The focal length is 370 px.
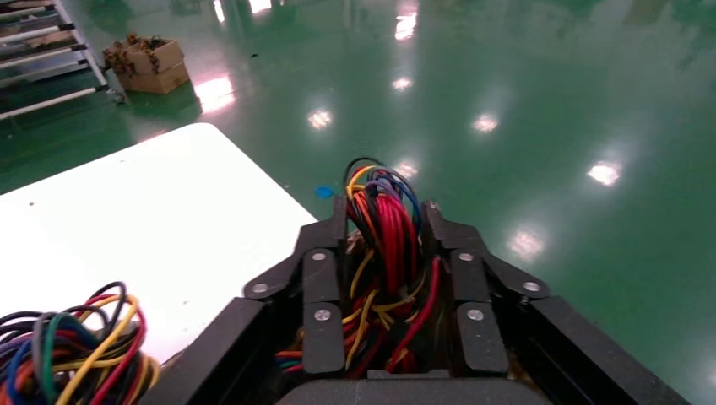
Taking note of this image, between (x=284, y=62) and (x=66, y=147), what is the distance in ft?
4.729

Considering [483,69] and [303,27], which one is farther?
[303,27]

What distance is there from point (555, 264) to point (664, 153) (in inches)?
39.49

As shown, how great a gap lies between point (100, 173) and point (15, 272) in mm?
223

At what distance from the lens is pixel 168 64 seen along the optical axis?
227.9cm

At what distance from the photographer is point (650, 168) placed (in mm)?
1681

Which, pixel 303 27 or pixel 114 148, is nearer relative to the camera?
pixel 114 148

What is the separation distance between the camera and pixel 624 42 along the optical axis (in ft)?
8.993

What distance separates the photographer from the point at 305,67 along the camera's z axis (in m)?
2.586

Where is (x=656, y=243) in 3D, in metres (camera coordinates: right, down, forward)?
(1.115, 0.139, 1.373)

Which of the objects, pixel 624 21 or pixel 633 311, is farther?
pixel 624 21

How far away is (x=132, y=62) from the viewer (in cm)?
222.7

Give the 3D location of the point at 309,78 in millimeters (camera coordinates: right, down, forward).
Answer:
(-340, -853, 2454)

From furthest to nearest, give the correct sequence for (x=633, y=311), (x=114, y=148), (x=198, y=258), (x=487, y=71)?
(x=487, y=71) → (x=114, y=148) → (x=633, y=311) → (x=198, y=258)

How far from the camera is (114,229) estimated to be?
565mm

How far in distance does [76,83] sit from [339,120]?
6.274 feet

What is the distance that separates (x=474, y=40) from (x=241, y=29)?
6.461 ft

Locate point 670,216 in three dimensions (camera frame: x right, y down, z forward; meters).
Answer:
(1.250, 0.040, 1.468)

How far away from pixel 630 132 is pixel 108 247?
227.6 cm

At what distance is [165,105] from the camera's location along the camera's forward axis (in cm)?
223.9

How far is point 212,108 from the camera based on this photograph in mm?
2207

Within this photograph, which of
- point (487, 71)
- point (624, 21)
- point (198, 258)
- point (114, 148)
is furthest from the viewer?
point (624, 21)

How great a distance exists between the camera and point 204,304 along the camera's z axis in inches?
18.28
